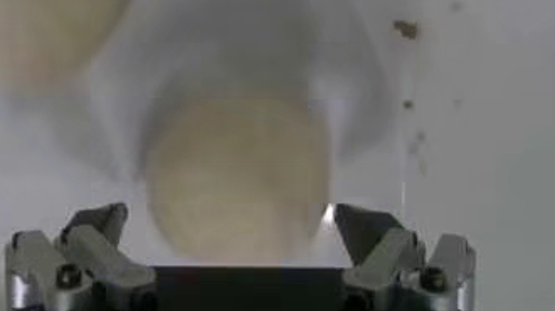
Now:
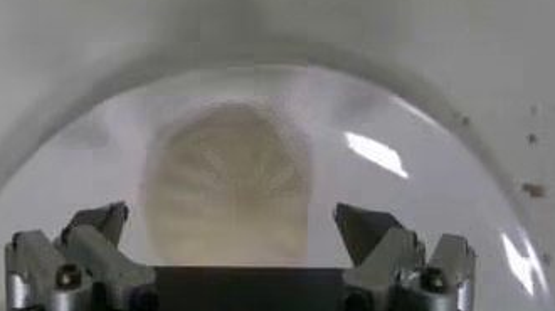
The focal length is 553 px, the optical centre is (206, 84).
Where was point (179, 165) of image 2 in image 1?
out of view
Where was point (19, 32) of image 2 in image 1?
out of view
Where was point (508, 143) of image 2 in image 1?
out of view
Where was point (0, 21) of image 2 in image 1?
out of view
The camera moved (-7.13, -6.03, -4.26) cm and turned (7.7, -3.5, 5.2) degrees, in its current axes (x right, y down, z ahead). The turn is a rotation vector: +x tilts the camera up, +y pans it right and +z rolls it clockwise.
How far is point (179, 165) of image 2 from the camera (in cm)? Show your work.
In image 1: out of view, so can't triangulate
Depth ~ 27.4 cm
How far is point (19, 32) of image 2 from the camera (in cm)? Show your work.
In image 1: out of view, so can't triangulate
Depth ~ 27.8 cm
